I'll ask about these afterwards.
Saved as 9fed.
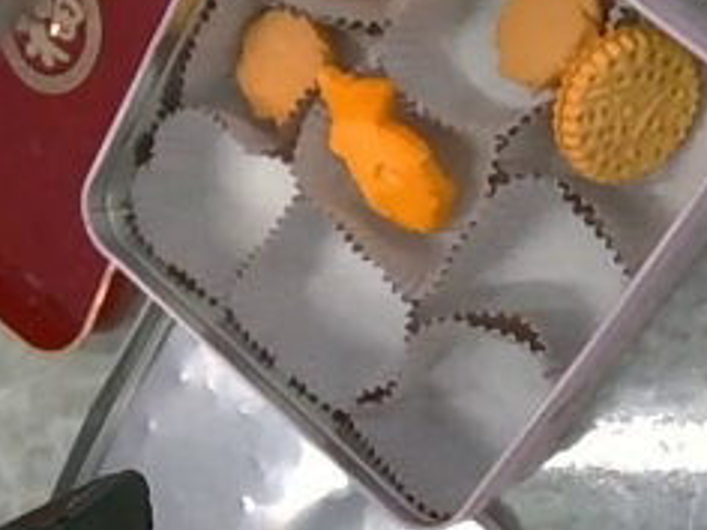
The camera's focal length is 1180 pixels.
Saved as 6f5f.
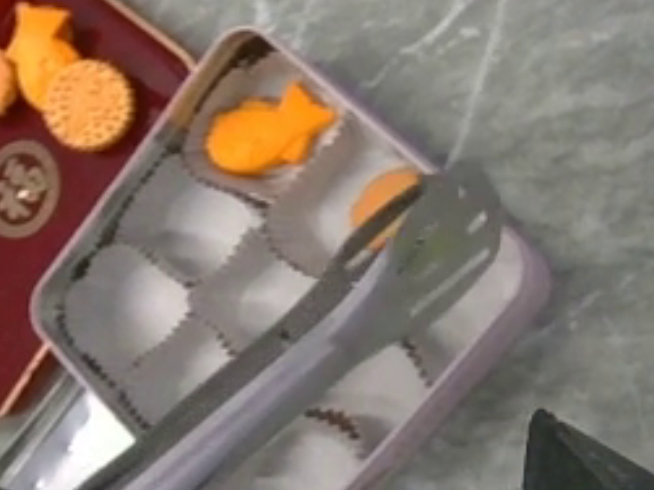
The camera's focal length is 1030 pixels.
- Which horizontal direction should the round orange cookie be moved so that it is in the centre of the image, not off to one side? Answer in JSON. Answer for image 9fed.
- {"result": "left"}
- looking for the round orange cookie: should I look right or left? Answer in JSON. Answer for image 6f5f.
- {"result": "left"}
